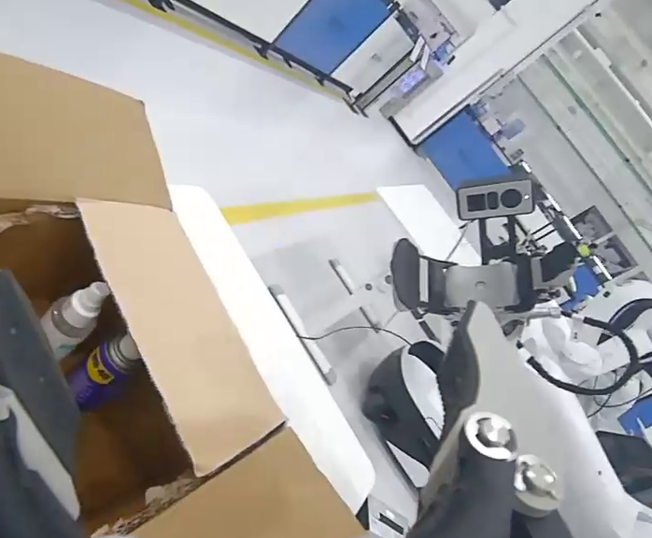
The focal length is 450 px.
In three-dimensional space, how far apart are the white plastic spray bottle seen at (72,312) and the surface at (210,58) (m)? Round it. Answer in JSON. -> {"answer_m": 3.1}
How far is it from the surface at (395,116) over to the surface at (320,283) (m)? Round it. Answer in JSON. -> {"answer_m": 5.3}
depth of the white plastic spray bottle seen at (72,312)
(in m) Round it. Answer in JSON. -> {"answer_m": 0.3}
